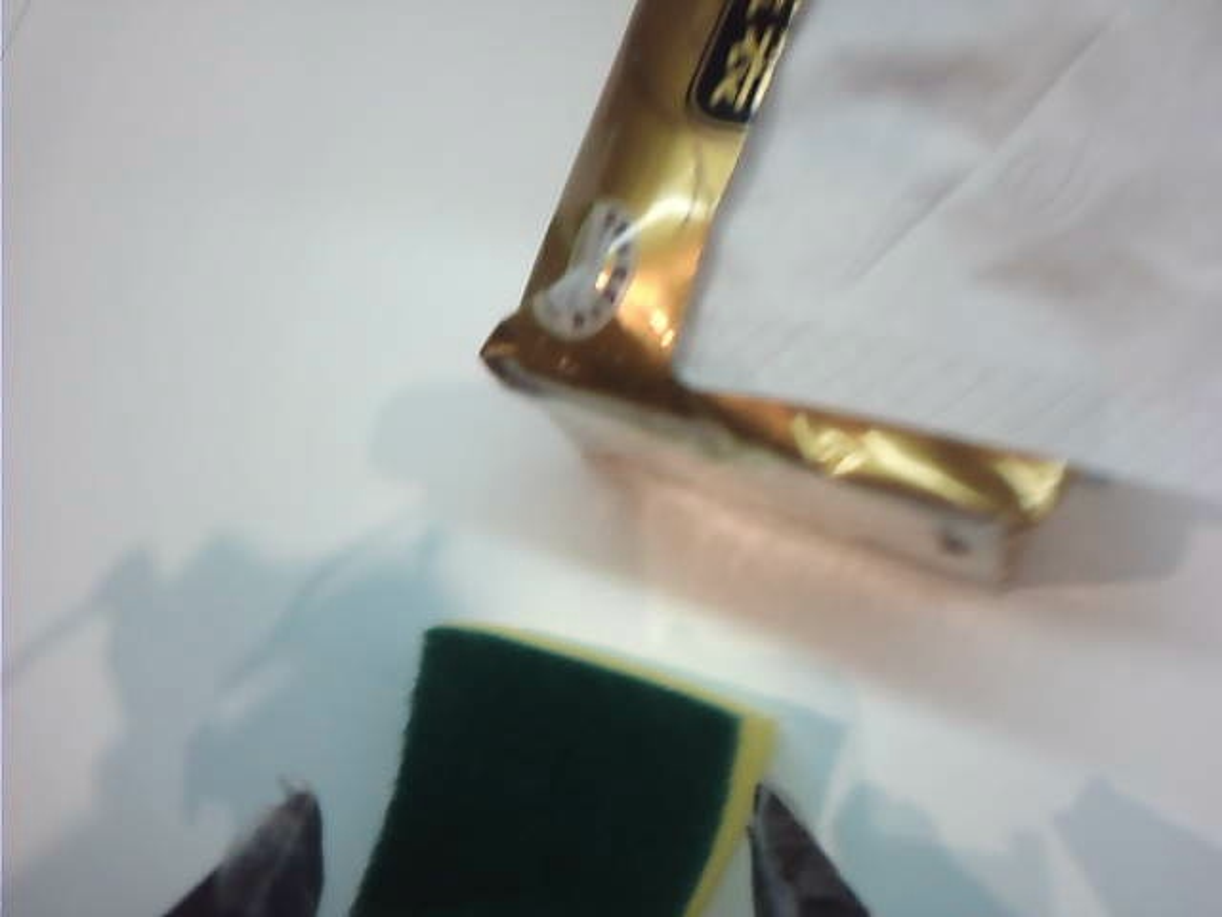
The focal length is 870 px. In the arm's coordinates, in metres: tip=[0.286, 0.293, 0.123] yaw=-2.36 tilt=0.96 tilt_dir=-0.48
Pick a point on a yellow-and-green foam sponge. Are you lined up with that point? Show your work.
Yellow-and-green foam sponge: pixel (564, 784)
Going straight down, the gripper lands at: (713, 787)
Error right in the picture: about -0.028 m
Error up in the picture: about 0.000 m
Picture right, in the arm's axes = (cos(yaw), sin(yaw)) = (cos(-2.36), sin(-2.36)) = (-0.710, -0.704)
Picture up, in the arm's axes = (-sin(yaw), cos(yaw)) = (0.704, -0.710)
Move = error right * picture right + error up * picture up = -0.028 * (-0.710, -0.704) + 0.000 * (0.704, -0.710) = (0.020, 0.020) m
New position = tip + move = (0.286, 0.293) + (0.020, 0.020) = (0.306, 0.313) m
Length of the move = sqrt(0.020^2 + 0.020^2) = 0.028 m
Lined up (within 0.02 m)? 0.028 >= 0.02, so no
